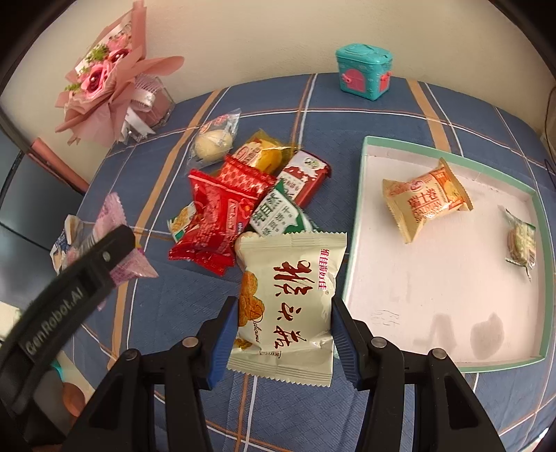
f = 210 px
For a vector drawn from the orange-cream packet near x=435, y=193 to the cream snack packet near x=288, y=283 in image coordinates, does its horizontal component point right or left?
=> left
If the green-rimmed tray near x=448, y=291 were knocked straight sideways toward the farther of the photo's left and right edges, which edge would it head for, right or left?
=> left
If you numbered the cream snack packet near x=288, y=283 and the orange-cream packet near x=435, y=193 from left to right, which would get number 1: the orange-cream packet near x=435, y=193 or the cream snack packet near x=288, y=283?
=> the cream snack packet
Of right or left, which half of the picture contains the part of the green-rimmed tray near x=448, y=291?
=> right
Scanning upward from the bottom edge of the image, which of the orange-cream packet near x=435, y=193 or the cream snack packet near x=288, y=283 do you hit first?
=> the cream snack packet
